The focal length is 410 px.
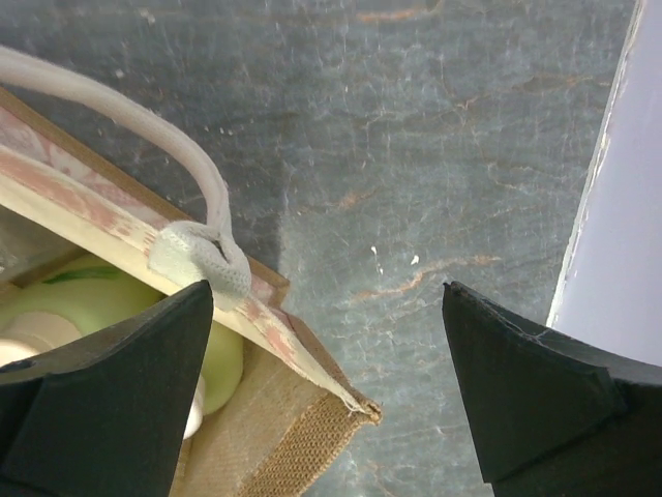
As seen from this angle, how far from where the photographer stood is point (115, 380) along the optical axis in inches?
3.24

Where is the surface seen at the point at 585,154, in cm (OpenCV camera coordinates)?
(28.3, -10.5, 44.4)

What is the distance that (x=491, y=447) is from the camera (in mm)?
106

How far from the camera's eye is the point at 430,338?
0.449 meters

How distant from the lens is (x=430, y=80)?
39.3 cm

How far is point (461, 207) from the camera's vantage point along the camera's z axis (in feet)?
1.397

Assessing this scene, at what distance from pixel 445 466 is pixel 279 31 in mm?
511

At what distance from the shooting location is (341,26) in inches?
14.43

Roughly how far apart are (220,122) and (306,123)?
0.078 meters

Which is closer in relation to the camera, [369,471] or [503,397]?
[503,397]

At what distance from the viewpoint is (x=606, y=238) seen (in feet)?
1.519

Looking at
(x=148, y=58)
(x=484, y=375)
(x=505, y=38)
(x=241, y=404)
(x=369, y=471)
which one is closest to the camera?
(x=484, y=375)

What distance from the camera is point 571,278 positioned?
1.552 feet

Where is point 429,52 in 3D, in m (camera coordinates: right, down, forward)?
(0.096, -0.191, 0.387)

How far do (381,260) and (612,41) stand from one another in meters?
0.339

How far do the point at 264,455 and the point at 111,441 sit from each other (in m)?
0.127

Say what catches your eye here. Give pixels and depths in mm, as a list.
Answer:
- purple side wall (621, 207): 452 mm

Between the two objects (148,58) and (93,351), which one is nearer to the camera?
(93,351)
